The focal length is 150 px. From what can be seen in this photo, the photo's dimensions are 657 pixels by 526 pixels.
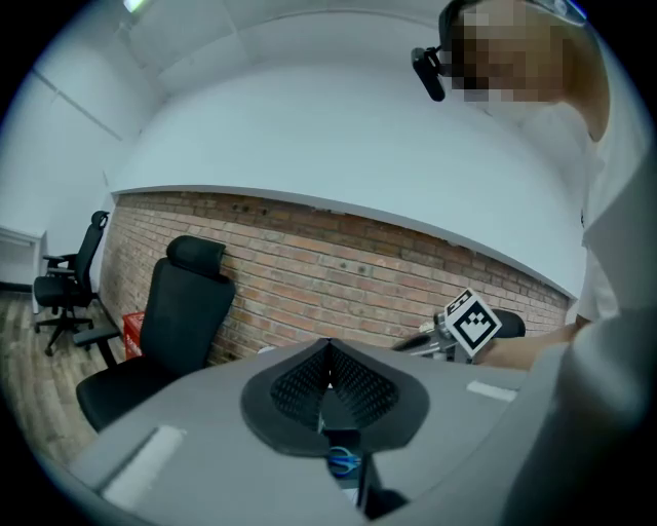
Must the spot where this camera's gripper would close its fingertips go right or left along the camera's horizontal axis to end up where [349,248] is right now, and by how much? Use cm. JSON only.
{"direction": "right", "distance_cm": 8.6}

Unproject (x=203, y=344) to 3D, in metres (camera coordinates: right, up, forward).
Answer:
(-0.537, -0.355, 0.514)

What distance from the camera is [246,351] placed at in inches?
25.47

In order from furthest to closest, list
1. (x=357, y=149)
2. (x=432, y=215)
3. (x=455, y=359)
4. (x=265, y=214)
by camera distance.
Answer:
(x=265, y=214) → (x=357, y=149) → (x=432, y=215) → (x=455, y=359)

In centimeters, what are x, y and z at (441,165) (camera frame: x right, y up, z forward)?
(54.9, 46.7, 57.9)

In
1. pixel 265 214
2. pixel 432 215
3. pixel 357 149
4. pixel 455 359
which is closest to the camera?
pixel 455 359

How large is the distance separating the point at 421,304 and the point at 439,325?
50.0cm

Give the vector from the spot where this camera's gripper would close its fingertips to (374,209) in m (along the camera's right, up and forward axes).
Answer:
(0.168, 0.259, 0.457)

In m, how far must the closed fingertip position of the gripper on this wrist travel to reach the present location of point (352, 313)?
0.578

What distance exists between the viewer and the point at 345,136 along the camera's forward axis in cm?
61.5

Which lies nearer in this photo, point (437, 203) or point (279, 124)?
point (437, 203)

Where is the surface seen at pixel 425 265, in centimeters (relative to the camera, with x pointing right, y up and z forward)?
(45.8, -1.6, 66.3)

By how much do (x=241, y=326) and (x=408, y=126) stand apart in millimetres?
1333

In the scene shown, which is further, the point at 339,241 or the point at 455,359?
the point at 339,241

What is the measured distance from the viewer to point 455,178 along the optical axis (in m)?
0.570

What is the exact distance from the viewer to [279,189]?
0.593 metres

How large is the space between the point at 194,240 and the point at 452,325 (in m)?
0.962

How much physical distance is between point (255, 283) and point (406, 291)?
699mm

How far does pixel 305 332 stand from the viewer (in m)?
0.651

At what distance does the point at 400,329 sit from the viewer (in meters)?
0.634

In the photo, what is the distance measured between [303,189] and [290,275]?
0.376 meters

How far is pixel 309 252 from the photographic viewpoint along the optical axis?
2.279 feet

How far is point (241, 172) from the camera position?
617mm

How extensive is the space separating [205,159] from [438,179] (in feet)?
4.013

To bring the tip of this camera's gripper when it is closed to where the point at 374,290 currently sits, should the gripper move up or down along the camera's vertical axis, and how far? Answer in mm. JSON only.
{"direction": "down", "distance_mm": 70}

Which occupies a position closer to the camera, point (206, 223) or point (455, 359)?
point (455, 359)

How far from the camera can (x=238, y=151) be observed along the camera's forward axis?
0.637 meters
